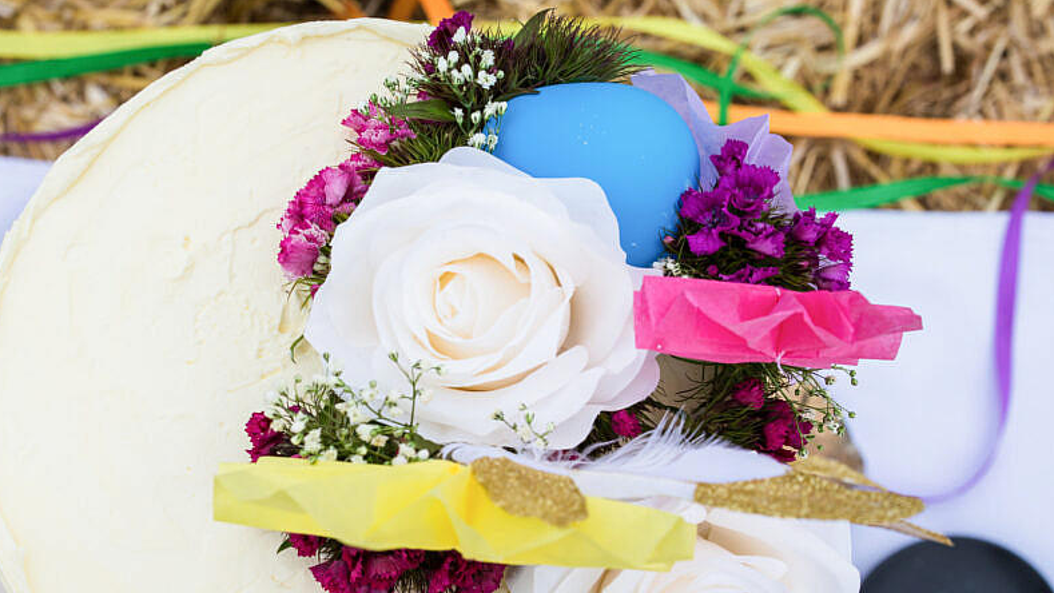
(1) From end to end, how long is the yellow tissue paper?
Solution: 102mm
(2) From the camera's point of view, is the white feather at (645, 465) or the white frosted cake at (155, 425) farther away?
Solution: The white frosted cake
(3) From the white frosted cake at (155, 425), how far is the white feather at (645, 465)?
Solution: 138mm
